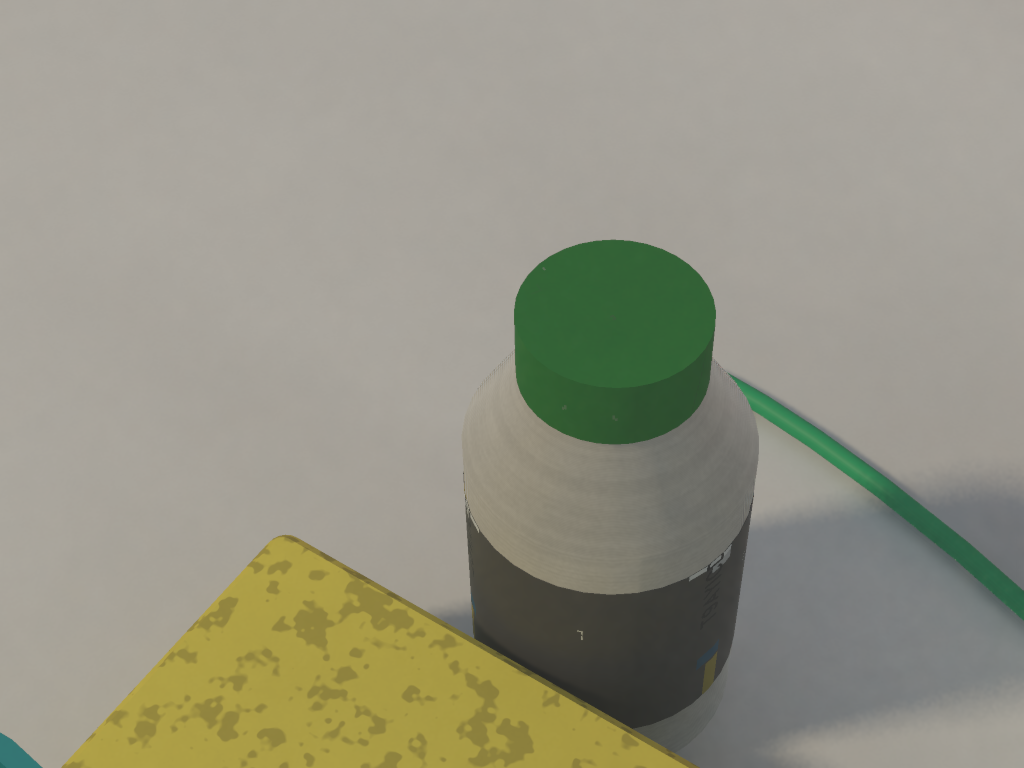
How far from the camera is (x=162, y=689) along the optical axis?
29.4 cm

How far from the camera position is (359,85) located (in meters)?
0.448

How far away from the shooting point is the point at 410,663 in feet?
0.972

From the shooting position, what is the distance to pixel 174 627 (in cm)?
34.4

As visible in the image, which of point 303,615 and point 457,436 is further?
point 457,436

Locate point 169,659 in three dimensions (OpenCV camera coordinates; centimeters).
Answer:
(-5.7, 4.6, 29.8)

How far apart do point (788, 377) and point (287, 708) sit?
14.4 cm

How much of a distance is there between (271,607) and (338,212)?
13.9cm

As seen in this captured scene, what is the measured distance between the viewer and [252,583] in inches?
12.09

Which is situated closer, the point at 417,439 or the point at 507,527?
the point at 507,527

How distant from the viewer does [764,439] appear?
37.2cm

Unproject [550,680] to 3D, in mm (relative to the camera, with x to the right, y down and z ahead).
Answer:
(7, 50, 302)

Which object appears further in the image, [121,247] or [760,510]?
[121,247]

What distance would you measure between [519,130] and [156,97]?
9.2 centimetres

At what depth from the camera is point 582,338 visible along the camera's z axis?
0.856 ft

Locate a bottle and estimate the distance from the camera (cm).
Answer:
(612, 489), 26.8 cm

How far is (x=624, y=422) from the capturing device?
0.855 ft

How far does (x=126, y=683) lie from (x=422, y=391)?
0.293 feet
